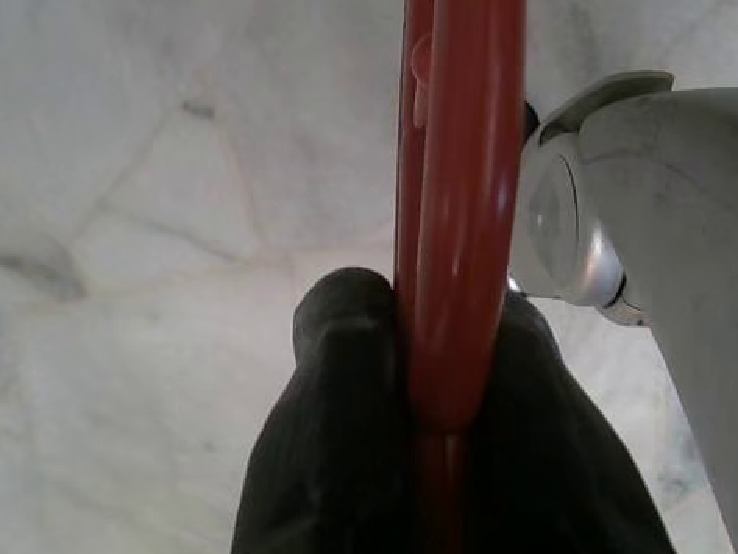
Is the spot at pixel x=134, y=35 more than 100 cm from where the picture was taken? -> no
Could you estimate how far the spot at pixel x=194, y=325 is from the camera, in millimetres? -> ~658 mm
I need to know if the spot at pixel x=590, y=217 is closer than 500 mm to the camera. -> yes
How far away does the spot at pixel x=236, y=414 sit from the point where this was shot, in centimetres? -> ~67.2 cm
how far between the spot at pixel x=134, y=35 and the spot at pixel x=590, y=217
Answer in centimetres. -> ~48.3 cm
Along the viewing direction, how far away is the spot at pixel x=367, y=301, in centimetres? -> ~7.6 cm
